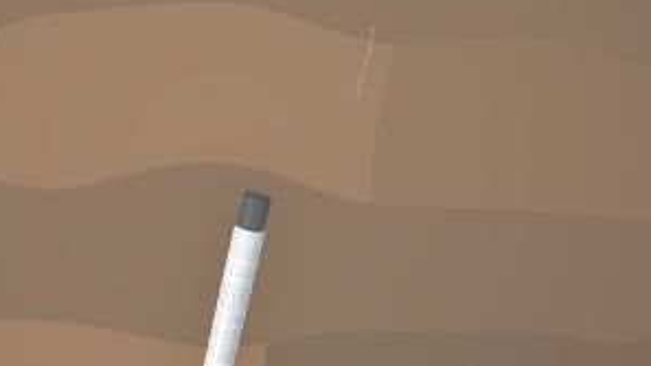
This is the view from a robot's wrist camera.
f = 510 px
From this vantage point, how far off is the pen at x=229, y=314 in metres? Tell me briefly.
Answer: Depth: 0.157 m.
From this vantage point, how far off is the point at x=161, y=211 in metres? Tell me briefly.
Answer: Depth: 0.160 m.
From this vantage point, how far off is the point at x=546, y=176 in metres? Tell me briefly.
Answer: Depth: 0.173 m.
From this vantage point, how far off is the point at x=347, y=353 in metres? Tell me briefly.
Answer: Depth: 0.173 m.
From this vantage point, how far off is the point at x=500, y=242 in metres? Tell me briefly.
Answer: Depth: 0.174 m.
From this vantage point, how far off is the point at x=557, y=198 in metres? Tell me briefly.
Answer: Depth: 0.174 m.
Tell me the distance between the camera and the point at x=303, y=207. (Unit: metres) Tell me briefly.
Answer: Depth: 0.165 m.
